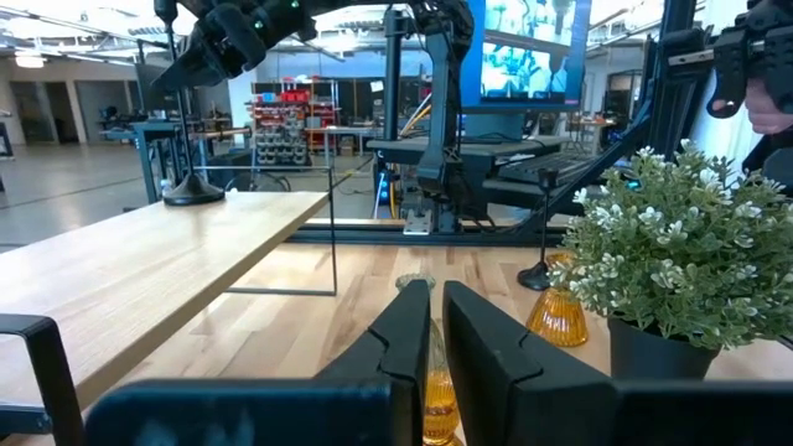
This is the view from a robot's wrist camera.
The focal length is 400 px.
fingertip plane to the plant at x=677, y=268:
0.15m.
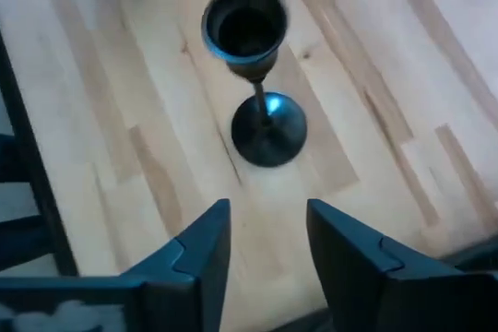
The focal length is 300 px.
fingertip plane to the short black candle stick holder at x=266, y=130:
0.17m.
